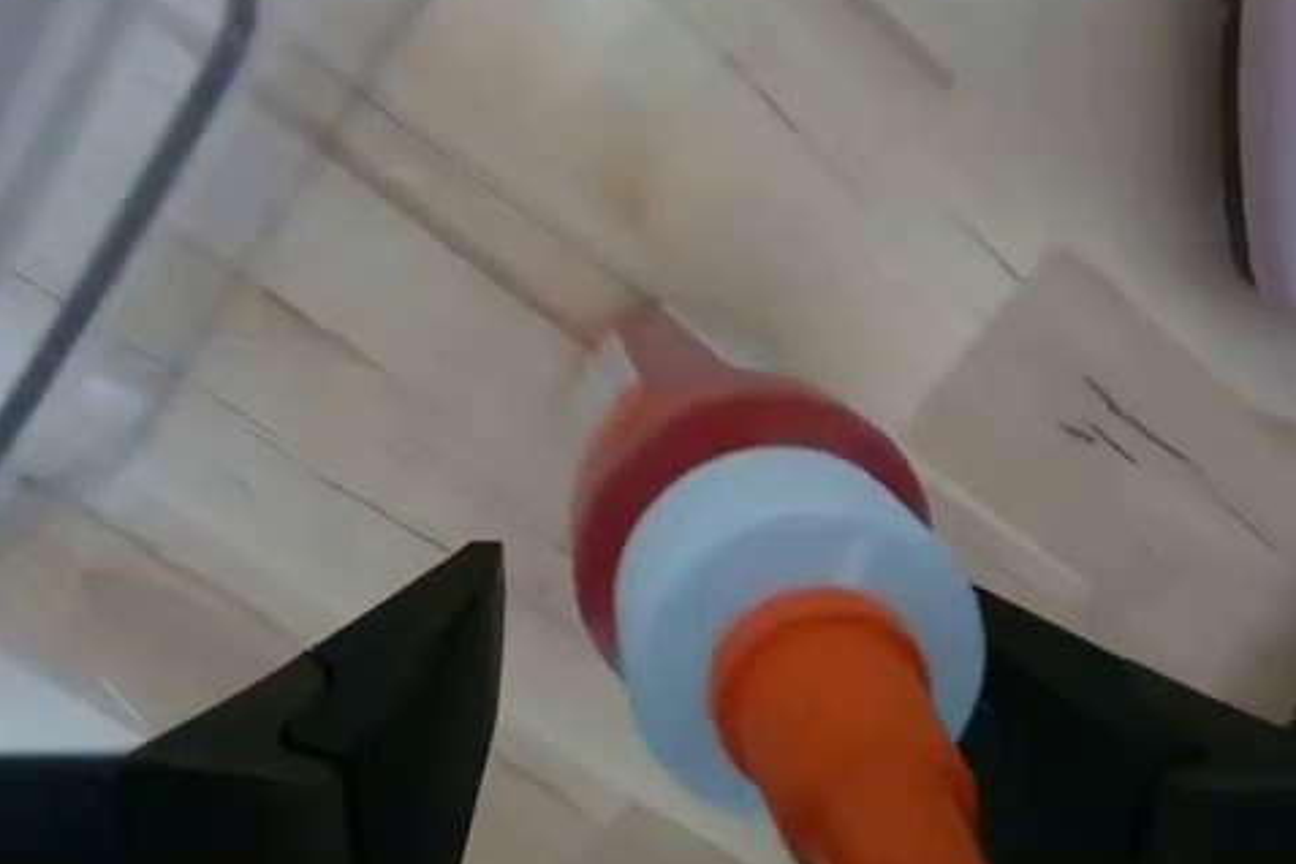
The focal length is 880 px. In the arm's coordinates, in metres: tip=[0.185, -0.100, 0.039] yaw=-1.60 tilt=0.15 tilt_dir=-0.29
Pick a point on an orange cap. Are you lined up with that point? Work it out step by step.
Orange cap: pixel (843, 713)
Spot straight below the gripper: (691, 581)
Offset right in the image ≈ 0.004 m
Offset up in the image ≈ 0.011 m (measured parallel to the ground, though from here the point appears below the landing spot)
Image right, in the arm's axes = (cos(yaw), sin(yaw)) = (cos(-1.60), sin(-1.60)) = (-0.029, -1.000)
Image up, in the arm's axes = (-sin(yaw), cos(yaw)) = (1.000, -0.029)
Move = offset right × image right + offset up × image up = 0.004 × (-0.029, -1.000) + 0.011 × (1.000, -0.029) = (0.011, -0.004) m
Goal = tip + move = (0.185, -0.100) + (0.011, -0.004) = (0.196, -0.104) m
Length of the move = √(0.011² + (-0.004)²) = 0.012 m
Lined up (within 0.02 m)? 0.012 < 0.02, so yes
